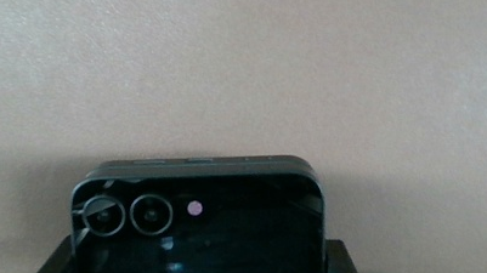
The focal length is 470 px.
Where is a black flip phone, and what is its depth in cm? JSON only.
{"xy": [199, 251], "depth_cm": 12.8}
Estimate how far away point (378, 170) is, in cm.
17.5
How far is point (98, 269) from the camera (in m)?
0.128
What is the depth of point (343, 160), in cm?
17.3
